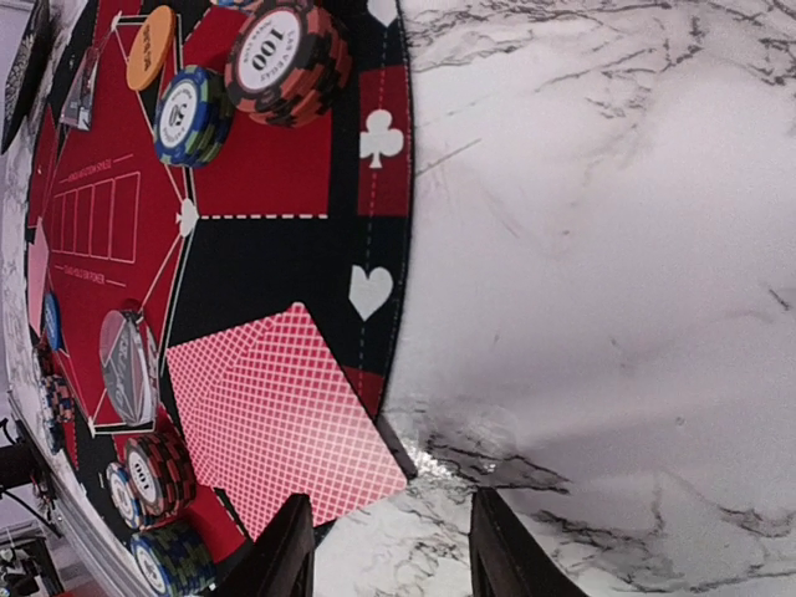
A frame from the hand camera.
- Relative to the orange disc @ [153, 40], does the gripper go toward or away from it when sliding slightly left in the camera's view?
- toward
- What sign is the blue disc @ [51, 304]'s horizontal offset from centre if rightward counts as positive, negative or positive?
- negative
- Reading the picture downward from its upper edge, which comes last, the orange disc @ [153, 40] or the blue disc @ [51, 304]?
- the blue disc
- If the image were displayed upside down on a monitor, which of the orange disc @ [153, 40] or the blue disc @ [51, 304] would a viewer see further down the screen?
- the orange disc
